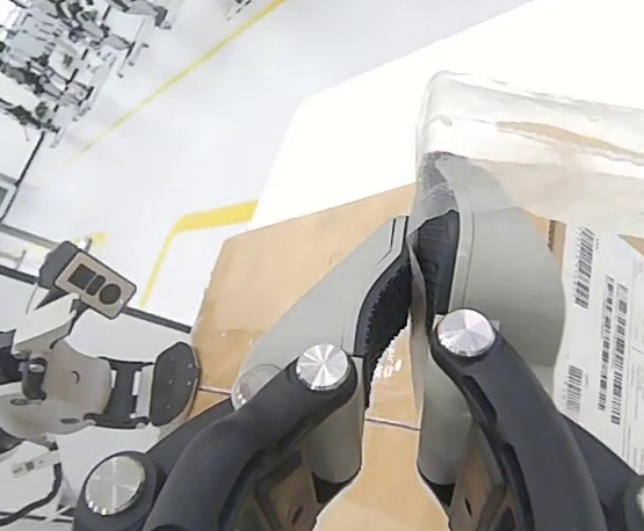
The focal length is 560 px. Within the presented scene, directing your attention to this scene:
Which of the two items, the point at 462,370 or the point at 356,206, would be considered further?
the point at 356,206

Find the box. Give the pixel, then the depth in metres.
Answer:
(248, 276), 0.414 metres

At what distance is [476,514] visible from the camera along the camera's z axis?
3.26 inches

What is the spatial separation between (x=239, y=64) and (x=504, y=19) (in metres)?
2.973

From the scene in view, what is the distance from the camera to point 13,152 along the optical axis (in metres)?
5.315

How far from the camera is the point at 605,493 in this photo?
73 millimetres

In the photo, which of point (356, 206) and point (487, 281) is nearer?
point (487, 281)

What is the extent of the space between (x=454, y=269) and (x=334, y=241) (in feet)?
0.762

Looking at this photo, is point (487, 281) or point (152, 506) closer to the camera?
point (152, 506)

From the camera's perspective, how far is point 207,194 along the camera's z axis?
111.45 inches

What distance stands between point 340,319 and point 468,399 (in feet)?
0.089

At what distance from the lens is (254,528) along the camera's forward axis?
7.7 centimetres

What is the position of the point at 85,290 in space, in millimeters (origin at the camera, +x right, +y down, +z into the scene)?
(-177, 22, 445)

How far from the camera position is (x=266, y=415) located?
0.269ft

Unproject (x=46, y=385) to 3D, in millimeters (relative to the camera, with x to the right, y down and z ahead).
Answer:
(-172, 77, 382)

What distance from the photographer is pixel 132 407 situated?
0.421 meters

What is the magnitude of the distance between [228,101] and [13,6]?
112.49 inches

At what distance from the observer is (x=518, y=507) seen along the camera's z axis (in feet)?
0.222
